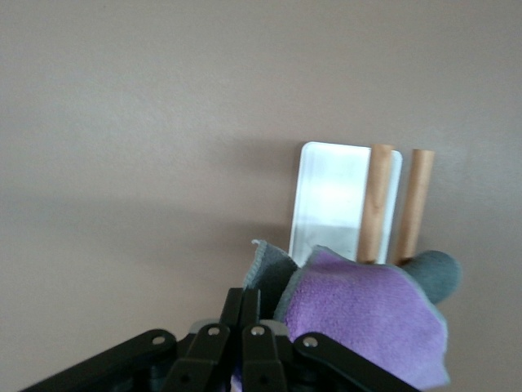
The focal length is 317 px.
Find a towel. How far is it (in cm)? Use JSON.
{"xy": [367, 314], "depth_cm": 17.0}
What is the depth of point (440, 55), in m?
0.319
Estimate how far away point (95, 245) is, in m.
0.342
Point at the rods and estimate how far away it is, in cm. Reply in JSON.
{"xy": [375, 196], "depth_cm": 29.7}
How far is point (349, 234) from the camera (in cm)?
33.9
